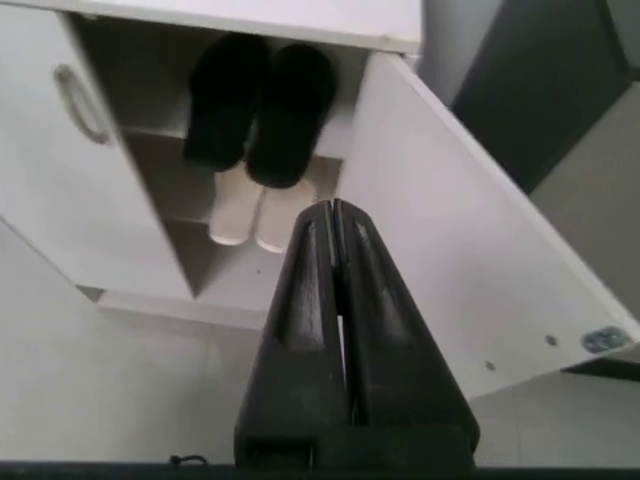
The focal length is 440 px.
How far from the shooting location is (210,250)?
1.041 metres

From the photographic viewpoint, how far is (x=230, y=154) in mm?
567

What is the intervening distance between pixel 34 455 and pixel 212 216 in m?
0.711

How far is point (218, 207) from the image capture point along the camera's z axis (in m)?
0.789

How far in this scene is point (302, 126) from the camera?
1.885ft

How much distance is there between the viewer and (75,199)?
0.655m

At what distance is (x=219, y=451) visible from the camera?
101.7 centimetres

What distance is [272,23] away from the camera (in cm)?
40.4

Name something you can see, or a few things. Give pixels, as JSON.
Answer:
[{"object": "open door", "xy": [463, 254]}, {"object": "white slippers", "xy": [244, 212]}]

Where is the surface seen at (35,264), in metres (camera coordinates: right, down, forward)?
(-0.787, 0.068, 1.152)

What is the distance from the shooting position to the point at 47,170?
1.947ft

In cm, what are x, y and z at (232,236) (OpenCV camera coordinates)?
(-15.9, -0.6, 76.9)
